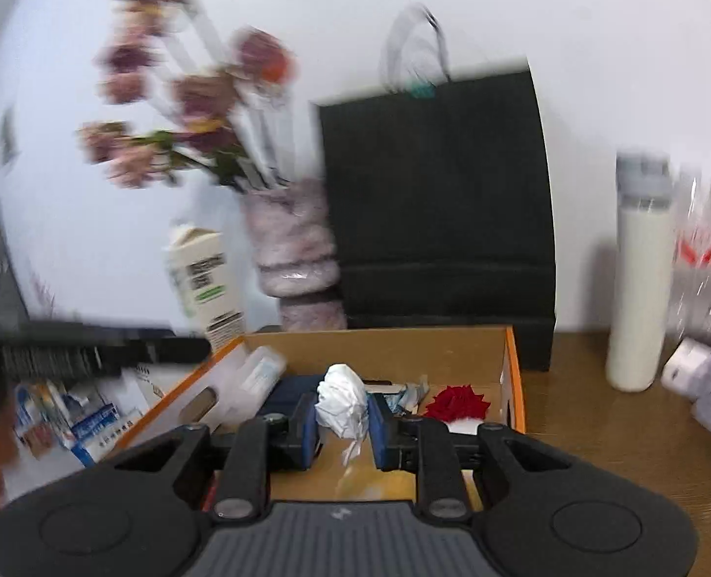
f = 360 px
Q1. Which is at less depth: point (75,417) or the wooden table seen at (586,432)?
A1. wooden table seen at (586,432)

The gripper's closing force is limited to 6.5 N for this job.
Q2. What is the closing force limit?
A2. 6.5 N

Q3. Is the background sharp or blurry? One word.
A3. Blurry

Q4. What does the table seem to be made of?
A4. Brown wood

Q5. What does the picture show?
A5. A black gripper holds a crumpled white tissue over an open box on a wooden table, with a vase of flowers, a black bag and bottles behind it.

